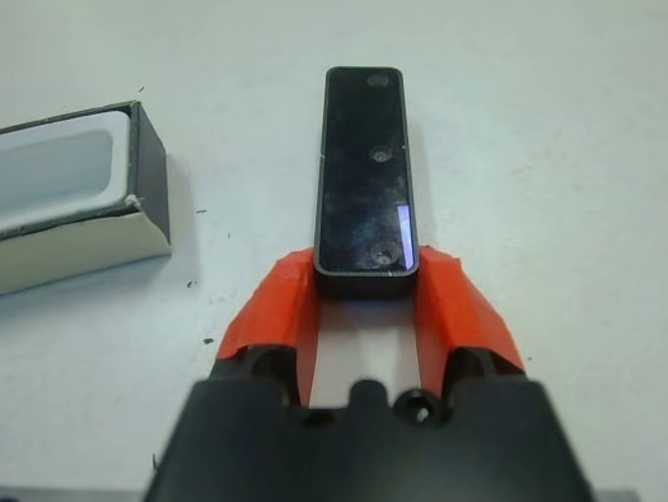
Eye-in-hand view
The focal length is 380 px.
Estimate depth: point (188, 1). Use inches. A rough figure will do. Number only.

9

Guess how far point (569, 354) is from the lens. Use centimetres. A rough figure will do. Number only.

10

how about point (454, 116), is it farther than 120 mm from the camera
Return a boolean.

True

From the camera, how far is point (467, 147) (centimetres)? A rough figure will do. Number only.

14

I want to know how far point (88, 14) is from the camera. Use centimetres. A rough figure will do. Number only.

22

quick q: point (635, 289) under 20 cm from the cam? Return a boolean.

True

